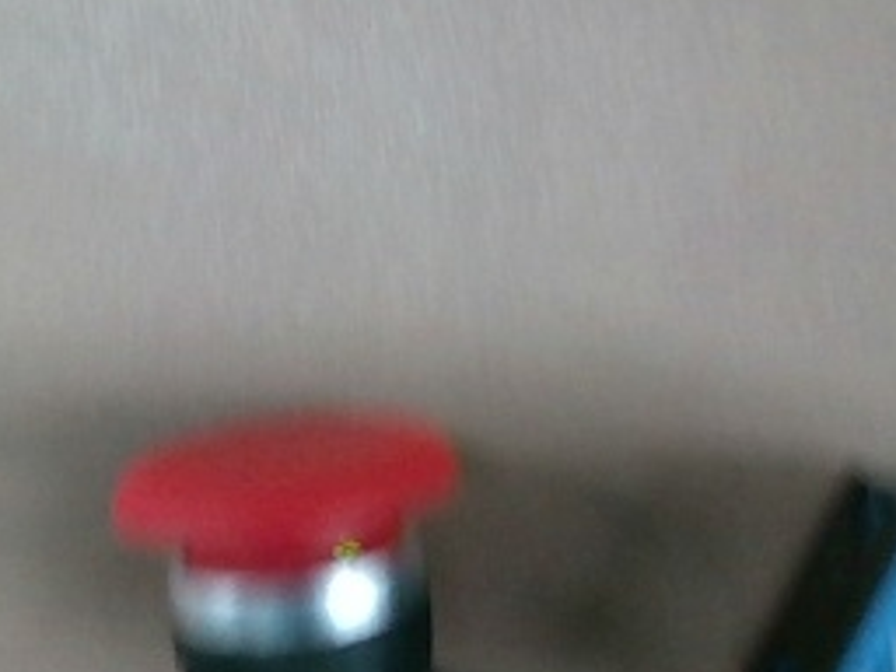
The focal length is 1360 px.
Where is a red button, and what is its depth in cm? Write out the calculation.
Location: (274, 495)
Opposite edges: (117, 493), (446, 493)
Span in pixels = 446 - 117 = 329 px
Physical span ~ 3.7 cm
Depth = focal length * physical span / span in pixels = 1360 * 3.7 / 329 = 15.3 cm
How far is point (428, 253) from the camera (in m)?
0.173
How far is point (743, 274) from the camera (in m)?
0.174
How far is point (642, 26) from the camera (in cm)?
17.2
